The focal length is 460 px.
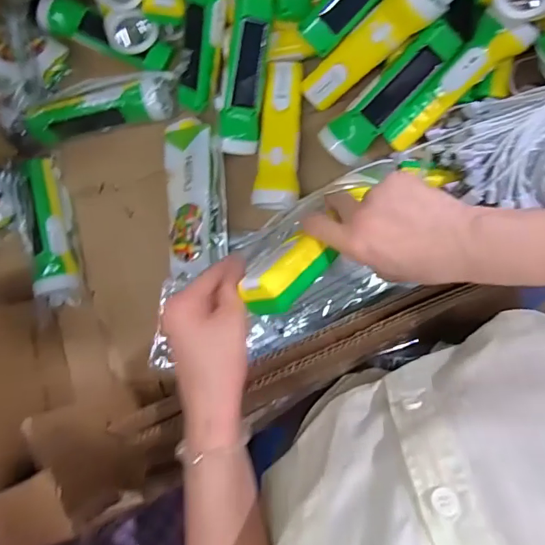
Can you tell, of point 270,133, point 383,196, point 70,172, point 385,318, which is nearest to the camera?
point 383,196

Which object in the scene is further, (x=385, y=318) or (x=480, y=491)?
(x=385, y=318)

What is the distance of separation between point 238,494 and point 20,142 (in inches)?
18.93

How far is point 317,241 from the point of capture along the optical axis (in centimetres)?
35.8

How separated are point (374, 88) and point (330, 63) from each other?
0.054 m

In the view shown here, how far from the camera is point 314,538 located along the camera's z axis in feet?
0.815

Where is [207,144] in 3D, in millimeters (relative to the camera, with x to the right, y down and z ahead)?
(-71, -144, 500)

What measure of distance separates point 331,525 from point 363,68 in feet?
1.320

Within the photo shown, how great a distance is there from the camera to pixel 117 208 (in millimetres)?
581

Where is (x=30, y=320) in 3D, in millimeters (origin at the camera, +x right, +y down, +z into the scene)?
(-277, 49, 558)

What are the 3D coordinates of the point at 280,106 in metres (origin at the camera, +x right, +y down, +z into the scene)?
(0.010, -0.191, 0.505)

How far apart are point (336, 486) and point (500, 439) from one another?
3.56 inches

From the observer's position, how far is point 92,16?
511 millimetres

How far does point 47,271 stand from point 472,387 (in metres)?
0.477

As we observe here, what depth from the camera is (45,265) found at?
1.828 ft

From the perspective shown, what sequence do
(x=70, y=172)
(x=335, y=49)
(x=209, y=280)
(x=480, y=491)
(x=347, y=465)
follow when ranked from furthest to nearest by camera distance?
(x=70, y=172) > (x=335, y=49) > (x=209, y=280) > (x=347, y=465) > (x=480, y=491)

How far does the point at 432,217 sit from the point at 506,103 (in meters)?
0.218

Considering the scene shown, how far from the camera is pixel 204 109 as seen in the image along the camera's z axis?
20.09 inches

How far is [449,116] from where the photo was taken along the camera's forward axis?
1.582ft

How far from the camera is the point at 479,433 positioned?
23.3cm

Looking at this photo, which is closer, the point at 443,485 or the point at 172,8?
the point at 443,485

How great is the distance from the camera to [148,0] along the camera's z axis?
0.455 meters

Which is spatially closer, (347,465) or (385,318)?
(347,465)
